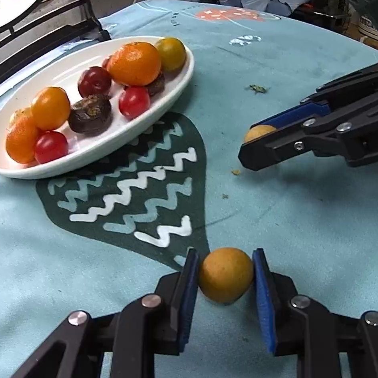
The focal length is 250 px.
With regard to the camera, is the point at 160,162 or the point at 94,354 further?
the point at 160,162

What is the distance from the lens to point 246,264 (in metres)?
0.108

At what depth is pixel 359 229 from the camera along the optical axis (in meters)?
0.129

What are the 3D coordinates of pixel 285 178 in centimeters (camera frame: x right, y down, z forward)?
(6.7, -0.8, 16.3)

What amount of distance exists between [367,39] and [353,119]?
1.345 meters

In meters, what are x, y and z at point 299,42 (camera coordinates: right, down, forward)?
(0.161, -0.229, 0.301)

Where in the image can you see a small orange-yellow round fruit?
[225,276]

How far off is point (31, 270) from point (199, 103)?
0.204 meters

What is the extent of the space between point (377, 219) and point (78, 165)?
216mm

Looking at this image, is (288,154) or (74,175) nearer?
(288,154)

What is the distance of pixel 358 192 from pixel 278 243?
74 mm

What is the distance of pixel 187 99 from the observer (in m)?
0.233

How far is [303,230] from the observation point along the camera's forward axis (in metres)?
0.137

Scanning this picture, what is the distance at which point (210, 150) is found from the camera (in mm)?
190

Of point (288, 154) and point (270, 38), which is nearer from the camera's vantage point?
point (288, 154)

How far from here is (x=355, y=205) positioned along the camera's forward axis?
0.457 ft

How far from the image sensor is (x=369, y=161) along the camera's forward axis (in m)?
0.082

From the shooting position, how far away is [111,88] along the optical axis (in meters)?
0.242
